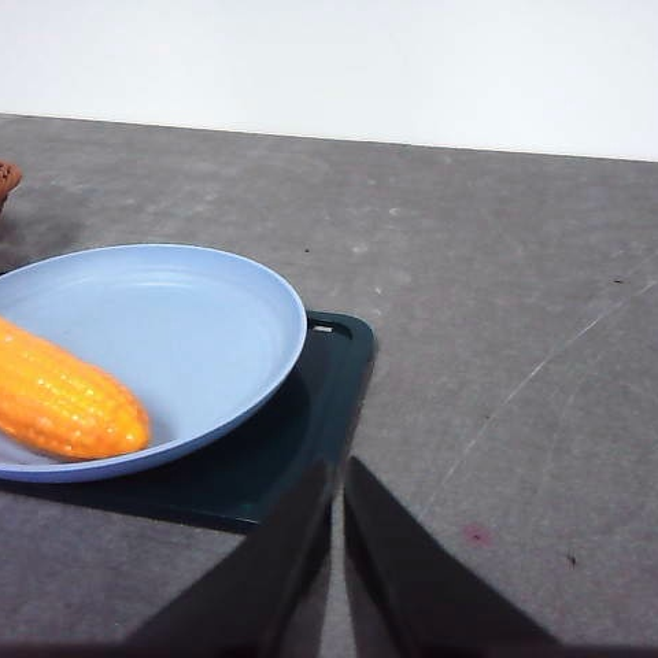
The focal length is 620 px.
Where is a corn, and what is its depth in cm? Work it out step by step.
Pixel: (14, 380)
Edge pixels: (3, 432), (51, 343)
Size in pixels = sqrt((51 - 3)**2 + (432 - 343)**2) = 101 px
Real size ~ 4.3 cm
Distance = focal length * real size / size in pixels = 620 * 4.3 / 101 = 26.4 cm
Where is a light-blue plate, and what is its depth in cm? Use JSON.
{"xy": [196, 328], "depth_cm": 36.6}
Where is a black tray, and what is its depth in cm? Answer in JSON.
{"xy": [221, 487], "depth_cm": 26.9}
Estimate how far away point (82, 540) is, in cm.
25.1
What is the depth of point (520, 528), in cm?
26.0
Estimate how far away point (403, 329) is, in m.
0.39
